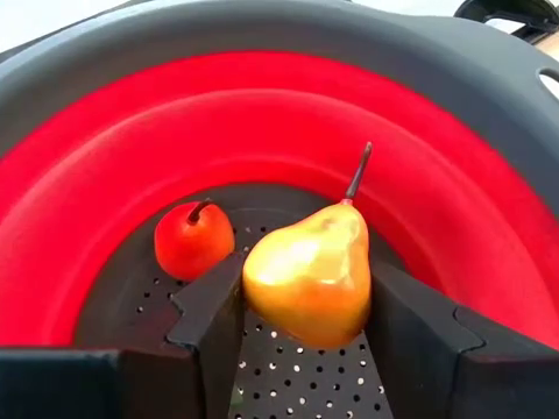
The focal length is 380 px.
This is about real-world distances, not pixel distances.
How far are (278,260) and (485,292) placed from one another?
0.076 m

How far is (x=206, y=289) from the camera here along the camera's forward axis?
8.0 centimetres

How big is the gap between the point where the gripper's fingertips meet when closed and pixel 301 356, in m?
0.054

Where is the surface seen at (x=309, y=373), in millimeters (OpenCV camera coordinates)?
(11, 63, 146)

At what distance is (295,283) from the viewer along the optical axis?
0.277 ft

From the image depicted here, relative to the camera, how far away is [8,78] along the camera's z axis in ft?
0.318

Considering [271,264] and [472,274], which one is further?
[472,274]

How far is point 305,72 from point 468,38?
47mm

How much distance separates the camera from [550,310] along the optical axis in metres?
0.109

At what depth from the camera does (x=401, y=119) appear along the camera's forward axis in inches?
4.87

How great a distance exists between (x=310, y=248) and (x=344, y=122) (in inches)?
2.33

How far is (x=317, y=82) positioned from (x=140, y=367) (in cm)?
10.4

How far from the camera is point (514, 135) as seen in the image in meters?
0.108

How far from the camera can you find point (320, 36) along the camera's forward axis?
0.111 metres

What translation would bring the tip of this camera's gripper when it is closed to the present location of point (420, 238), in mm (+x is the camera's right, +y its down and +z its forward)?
(45, -10, 30)

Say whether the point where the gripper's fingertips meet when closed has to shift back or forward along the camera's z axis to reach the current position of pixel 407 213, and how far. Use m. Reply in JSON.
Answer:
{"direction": "forward", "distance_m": 0.030}

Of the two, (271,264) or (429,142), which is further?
(429,142)

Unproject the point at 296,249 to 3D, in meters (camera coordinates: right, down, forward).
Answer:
(0.004, 0.009, 0.088)

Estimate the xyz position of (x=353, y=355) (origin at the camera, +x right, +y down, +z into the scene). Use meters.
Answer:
(0.029, 0.058, 0.149)

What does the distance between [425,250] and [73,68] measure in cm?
12.9

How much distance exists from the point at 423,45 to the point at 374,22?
15 millimetres

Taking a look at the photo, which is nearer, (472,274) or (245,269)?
(245,269)

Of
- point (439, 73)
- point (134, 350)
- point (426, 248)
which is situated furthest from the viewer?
point (426, 248)

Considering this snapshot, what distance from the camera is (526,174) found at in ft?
0.357

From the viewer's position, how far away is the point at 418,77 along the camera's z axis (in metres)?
0.112

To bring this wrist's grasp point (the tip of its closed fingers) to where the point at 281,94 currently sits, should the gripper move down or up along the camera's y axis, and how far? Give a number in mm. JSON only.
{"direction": "up", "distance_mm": 58}

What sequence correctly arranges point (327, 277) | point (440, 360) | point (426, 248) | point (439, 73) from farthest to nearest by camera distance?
point (426, 248), point (439, 73), point (327, 277), point (440, 360)
